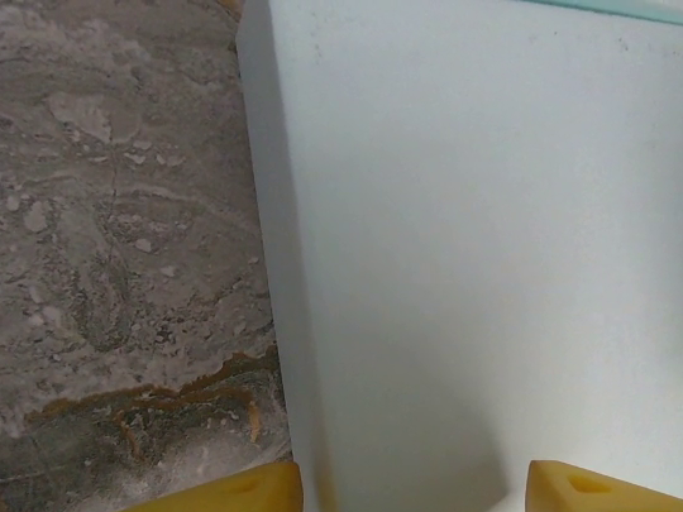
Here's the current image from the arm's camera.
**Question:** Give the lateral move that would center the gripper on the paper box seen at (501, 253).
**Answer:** Right: 1.6 centimeters.

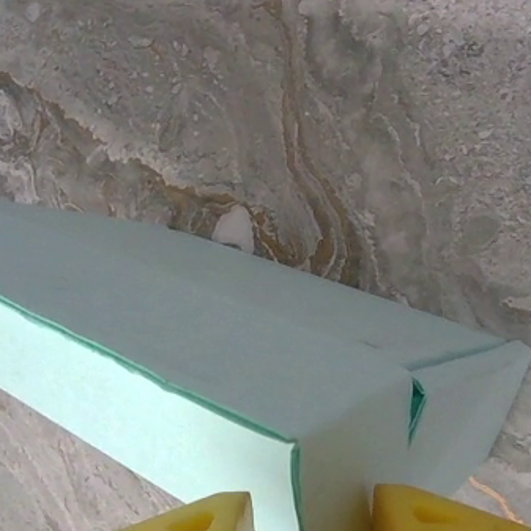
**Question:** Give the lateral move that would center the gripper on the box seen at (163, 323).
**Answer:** Left: 2.9 centimeters.

